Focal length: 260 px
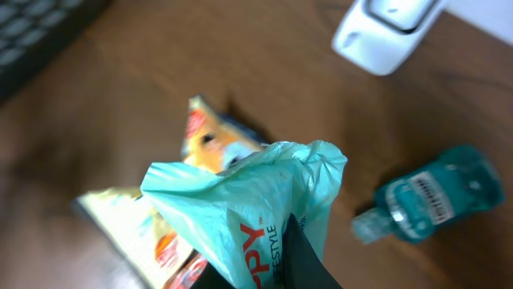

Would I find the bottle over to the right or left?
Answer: Right.
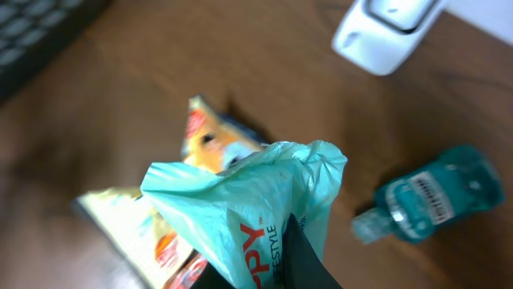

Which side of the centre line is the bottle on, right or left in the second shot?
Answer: Right.
